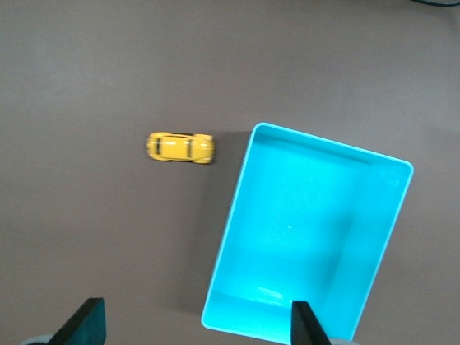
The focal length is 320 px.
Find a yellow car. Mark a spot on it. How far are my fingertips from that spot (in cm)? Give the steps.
Where the fingertips would meet: pixel (200, 307), depth ≈ 16.4 cm
Yellow car: pixel (165, 146), depth ≈ 50.9 cm
Ahead = object depth − fingertip depth = 50.9 − 16.4 = 34.5 cm
Right of the fingertips ≈ -7.8 cm
Down from the fingertips ≈ -13.1 cm
Total distance = √(ahead² + right² + down²) = √(34.5² + (-7.8)² + (-13.1)²) = 37.7 cm
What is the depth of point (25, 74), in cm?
51.0
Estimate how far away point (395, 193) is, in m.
0.471
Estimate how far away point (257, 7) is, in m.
0.505
